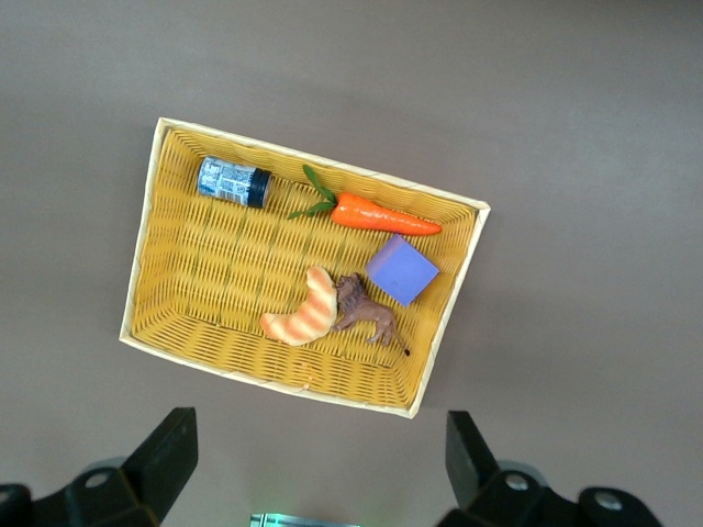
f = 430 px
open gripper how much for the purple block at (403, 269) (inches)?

3.0 in

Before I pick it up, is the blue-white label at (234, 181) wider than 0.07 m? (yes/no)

no

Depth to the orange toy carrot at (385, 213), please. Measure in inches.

20.7 in

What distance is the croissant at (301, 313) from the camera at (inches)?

21.8 in

